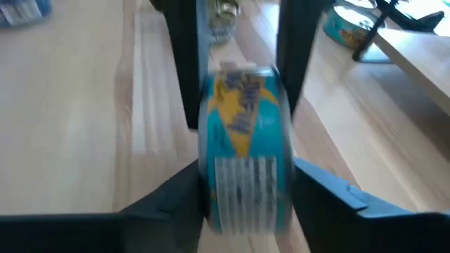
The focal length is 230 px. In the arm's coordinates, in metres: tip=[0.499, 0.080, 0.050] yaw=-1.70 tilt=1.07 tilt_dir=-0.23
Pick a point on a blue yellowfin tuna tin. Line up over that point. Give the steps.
Blue yellowfin tuna tin: pixel (244, 141)
Where the gripper would land: (251, 165)
Offset right in the image ≈ -0.011 m
Offset up in the image ≈ -0.008 m (as if seen from straight overhead; perspective puts the point's pixel above the landing spot)
Image right, in the arm's axes = (cos(yaw), sin(yaw)) = (cos(-1.70), sin(-1.70)) = (-0.129, -0.992)
Image up, in the arm's axes = (-sin(yaw), cos(yaw)) = (0.992, -0.129)
Move = offset right × image right + offset up × image up = -0.011 × (-0.129, -0.992) + (-0.008) × (0.992, -0.129) = (-0.007, 0.012) m
Target = tip + move = (0.499, 0.080) + (-0.007, 0.012) = (0.492, 0.092) m
Distance to move = √((-0.007)² + 0.012²) = 0.014 m
Lined up before moving (within 0.02 m)? 0.014 < 0.02, so yes
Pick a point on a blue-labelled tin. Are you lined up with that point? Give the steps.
Blue-labelled tin: pixel (21, 11)
Where the gripper would land: (251, 165)
Offset right in the image ≈ -0.202 m
Offset up in the image ≈ 0.161 m
Image right, in the arm's axes = (cos(yaw), sin(yaw)) = (cos(-1.70), sin(-1.70)) = (-0.129, -0.992)
Image up, in the arm's axes = (-sin(yaw), cos(yaw)) = (0.992, -0.129)
Move = offset right × image right + offset up × image up = -0.202 × (-0.129, -0.992) + 0.161 × (0.992, -0.129) = (0.186, 0.180) m
Target = tip + move = (0.499, 0.080) + (0.186, 0.180) = (0.685, 0.260) m
Distance to move = √(0.186² + 0.180²) = 0.259 m
Lined up (within 0.02 m)? 0.259 ≥ 0.02, so no
